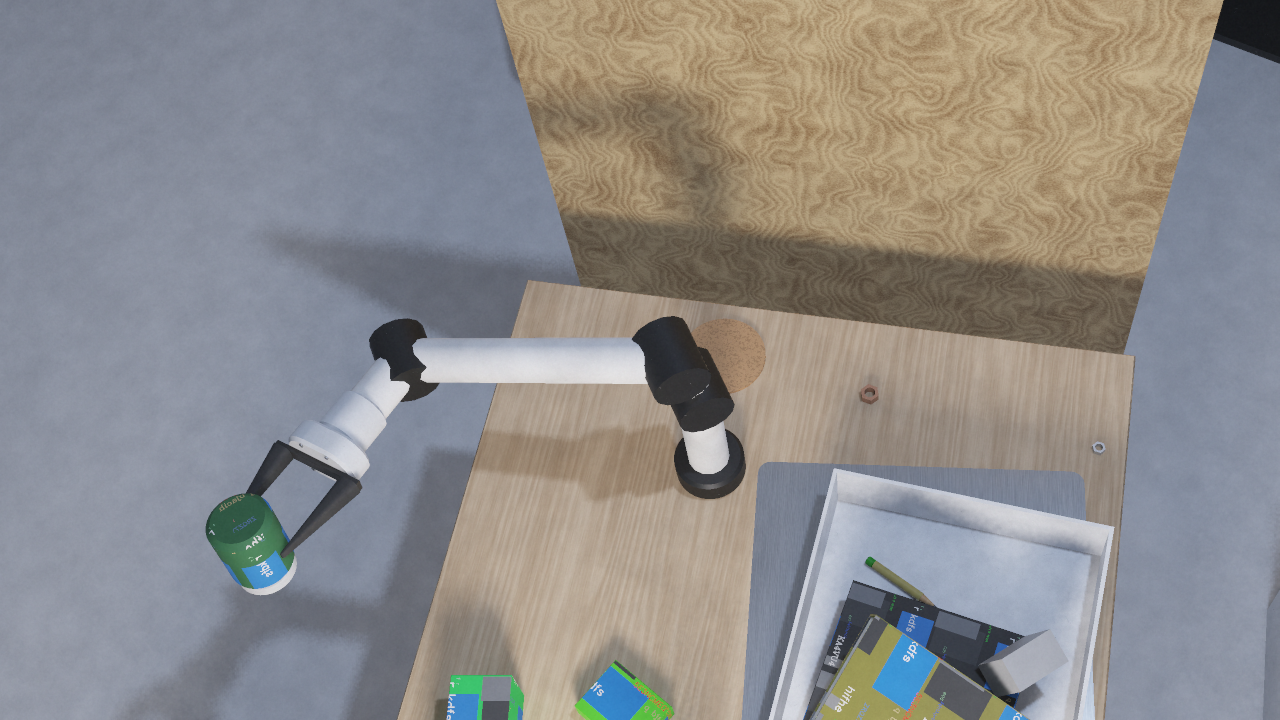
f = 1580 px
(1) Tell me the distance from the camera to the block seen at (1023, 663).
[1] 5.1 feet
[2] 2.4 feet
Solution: [1]
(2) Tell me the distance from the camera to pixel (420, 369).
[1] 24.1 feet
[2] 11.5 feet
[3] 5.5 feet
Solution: [3]
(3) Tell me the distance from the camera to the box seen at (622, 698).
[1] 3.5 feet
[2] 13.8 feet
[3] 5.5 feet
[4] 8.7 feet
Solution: [3]
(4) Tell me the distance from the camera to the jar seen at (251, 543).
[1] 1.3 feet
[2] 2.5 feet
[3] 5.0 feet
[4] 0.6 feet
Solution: [3]
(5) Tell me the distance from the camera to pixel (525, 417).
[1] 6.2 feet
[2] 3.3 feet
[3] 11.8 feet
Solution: [1]
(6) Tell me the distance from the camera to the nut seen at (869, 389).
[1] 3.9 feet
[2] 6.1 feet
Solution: [2]
